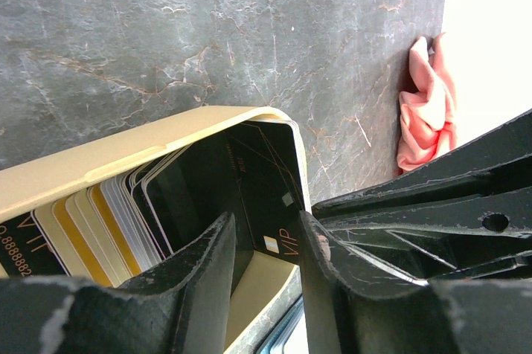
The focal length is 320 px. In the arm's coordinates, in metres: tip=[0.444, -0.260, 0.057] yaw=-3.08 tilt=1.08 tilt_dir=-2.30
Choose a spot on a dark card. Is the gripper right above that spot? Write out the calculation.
Dark card: at (15, 239)
Going straight down, the gripper lands at: (202, 201)
Error right in the image ≈ -0.084 m
Error up in the image ≈ 0.007 m, ignoring height (the point only appears below the landing spot because of the viewpoint)
Image right, in the arm's axes = (cos(yaw), sin(yaw)) = (cos(-3.08), sin(-3.08)) = (-0.998, -0.062)
Image up, in the arm's axes = (-sin(yaw), cos(yaw)) = (0.062, -0.998)
Move = error right × image right + error up × image up = -0.084 × (-0.998, -0.062) + 0.007 × (0.062, -0.998) = (0.084, -0.002) m
Goal = tip + move = (0.444, -0.260) + (0.084, -0.002) = (0.528, -0.262) m
Length of the move = √(0.084² + (-0.002)²) = 0.084 m
Lined up (within 0.02 m)? 0.084 ≥ 0.02, so no
